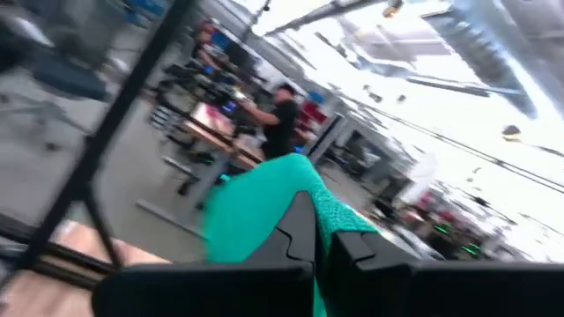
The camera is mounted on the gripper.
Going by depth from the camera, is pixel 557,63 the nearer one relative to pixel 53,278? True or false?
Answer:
False
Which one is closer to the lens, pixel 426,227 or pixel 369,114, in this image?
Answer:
Pixel 426,227
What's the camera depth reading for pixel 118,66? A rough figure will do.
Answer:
About 2.8 m
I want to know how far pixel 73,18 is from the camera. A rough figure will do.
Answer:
About 2.5 m
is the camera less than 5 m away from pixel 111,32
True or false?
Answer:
True
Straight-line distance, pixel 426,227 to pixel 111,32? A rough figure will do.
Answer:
About 4.4 m
